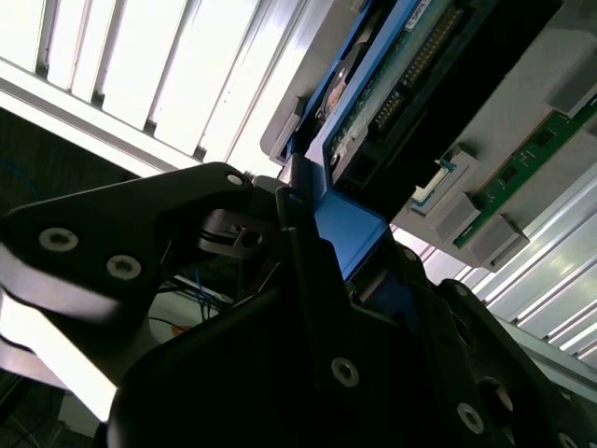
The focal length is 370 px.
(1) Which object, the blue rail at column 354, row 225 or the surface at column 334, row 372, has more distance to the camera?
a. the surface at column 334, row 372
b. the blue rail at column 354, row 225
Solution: b. the blue rail at column 354, row 225
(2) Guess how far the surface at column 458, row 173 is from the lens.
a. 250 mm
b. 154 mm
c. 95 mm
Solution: a. 250 mm
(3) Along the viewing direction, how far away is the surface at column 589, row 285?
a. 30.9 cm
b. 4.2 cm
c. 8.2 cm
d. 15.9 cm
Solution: a. 30.9 cm
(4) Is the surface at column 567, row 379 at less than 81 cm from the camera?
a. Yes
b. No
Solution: a. Yes
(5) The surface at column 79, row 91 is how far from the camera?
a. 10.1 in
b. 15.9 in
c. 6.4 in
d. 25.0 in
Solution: a. 10.1 in
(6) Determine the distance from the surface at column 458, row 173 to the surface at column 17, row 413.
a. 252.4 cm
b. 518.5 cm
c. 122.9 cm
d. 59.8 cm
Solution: a. 252.4 cm
